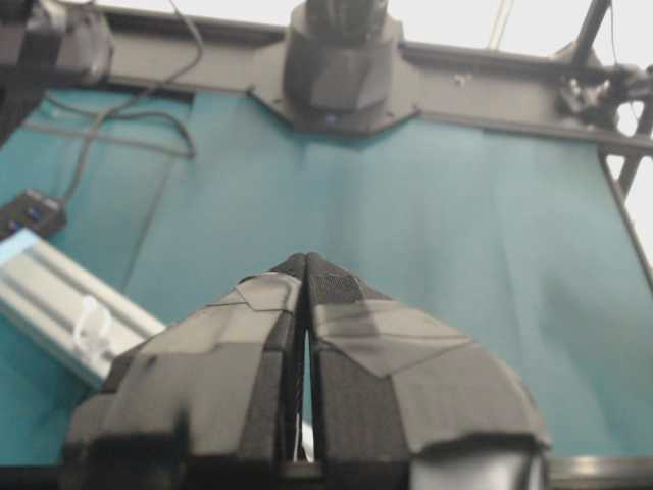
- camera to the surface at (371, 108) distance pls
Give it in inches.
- About 28.6 inches from the camera.
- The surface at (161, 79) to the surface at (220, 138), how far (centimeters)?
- Estimated: 12.7 centimeters.
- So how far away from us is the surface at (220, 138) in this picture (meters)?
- That's 0.687 meters.
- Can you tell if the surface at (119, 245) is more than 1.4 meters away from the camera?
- Nope.
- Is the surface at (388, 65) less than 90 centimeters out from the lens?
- Yep.
